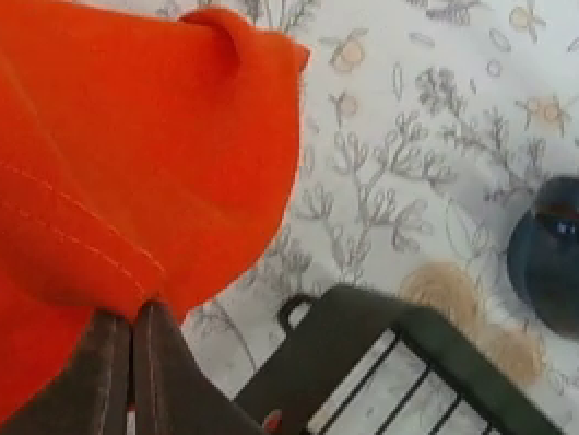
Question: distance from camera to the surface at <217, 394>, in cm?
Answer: Approx. 10.0 cm

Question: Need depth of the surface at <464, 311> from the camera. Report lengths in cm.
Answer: Approx. 35.9 cm

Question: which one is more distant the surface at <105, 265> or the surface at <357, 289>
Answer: The surface at <357, 289>

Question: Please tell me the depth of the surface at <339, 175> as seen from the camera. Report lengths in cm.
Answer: Approx. 33.5 cm

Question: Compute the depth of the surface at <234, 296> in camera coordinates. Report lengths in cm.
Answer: Approx. 32.3 cm

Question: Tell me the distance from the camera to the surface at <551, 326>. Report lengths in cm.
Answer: Approx. 34.8 cm

